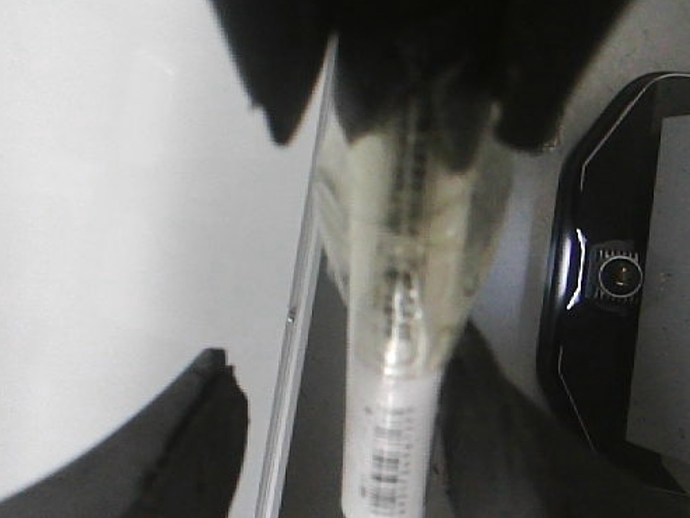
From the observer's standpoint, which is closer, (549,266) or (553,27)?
(553,27)

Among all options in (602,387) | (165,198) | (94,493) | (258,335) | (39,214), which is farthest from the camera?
(602,387)

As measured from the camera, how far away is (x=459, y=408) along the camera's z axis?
0.341 ft

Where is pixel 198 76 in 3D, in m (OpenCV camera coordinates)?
(-0.069, -0.086, 0.321)

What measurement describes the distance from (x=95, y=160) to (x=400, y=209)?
0.791 ft

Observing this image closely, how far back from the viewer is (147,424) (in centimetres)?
9.9

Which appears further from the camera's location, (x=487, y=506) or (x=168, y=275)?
(x=168, y=275)

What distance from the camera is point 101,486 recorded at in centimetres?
8.2

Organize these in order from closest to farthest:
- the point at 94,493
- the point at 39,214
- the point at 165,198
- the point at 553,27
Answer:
the point at 553,27 → the point at 94,493 → the point at 39,214 → the point at 165,198

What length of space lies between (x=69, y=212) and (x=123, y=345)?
66 millimetres

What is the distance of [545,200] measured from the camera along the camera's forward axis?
1031mm

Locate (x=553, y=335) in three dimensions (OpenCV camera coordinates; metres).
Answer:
(0.291, 0.106, 0.963)

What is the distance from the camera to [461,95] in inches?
2.61

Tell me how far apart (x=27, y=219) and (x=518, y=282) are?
2.819 feet

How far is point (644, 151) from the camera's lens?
870 millimetres

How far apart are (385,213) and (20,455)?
261mm

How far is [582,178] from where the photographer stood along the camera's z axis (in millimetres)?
927

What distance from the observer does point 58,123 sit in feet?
0.906

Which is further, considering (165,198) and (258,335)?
(258,335)

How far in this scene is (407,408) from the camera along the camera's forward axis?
10.1 centimetres

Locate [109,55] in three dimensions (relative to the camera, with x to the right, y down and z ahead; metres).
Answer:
(-0.099, -0.086, 0.288)

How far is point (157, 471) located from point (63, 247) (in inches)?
8.81
